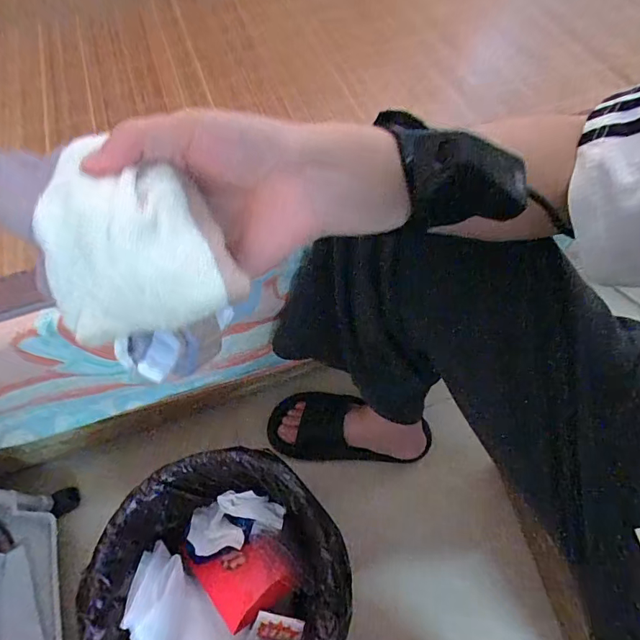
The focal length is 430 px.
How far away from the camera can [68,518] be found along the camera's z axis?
0.642 meters

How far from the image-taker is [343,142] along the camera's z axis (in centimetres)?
22.4

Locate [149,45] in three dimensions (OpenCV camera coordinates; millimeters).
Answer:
(-251, -403, 638)

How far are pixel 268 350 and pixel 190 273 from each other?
40.1cm

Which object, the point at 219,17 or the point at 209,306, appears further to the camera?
the point at 219,17

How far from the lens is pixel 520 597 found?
1.891 feet

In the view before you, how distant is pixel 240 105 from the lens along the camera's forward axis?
58.4 centimetres

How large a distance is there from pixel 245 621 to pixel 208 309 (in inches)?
15.97

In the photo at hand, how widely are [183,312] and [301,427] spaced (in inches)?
20.76

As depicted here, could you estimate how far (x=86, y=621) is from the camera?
414 millimetres

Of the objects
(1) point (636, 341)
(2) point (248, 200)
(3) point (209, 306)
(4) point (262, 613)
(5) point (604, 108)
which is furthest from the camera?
(4) point (262, 613)

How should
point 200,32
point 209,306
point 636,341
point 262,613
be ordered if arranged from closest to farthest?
point 209,306
point 636,341
point 262,613
point 200,32

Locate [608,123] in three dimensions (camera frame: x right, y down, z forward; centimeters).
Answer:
(17.9, -12.2, 26.9)

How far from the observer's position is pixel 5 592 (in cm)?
57.8

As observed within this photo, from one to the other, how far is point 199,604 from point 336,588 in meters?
0.169

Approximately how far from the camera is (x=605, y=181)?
10.17 inches

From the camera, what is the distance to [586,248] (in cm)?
28.0

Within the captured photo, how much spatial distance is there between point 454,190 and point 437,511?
0.591 metres

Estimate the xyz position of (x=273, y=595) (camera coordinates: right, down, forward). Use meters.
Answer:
(-0.049, 0.290, 0.459)

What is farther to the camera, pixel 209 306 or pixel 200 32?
pixel 200 32

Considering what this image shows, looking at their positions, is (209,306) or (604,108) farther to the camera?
(604,108)

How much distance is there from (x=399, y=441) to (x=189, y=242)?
544 millimetres

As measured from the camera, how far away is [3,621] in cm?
56.4
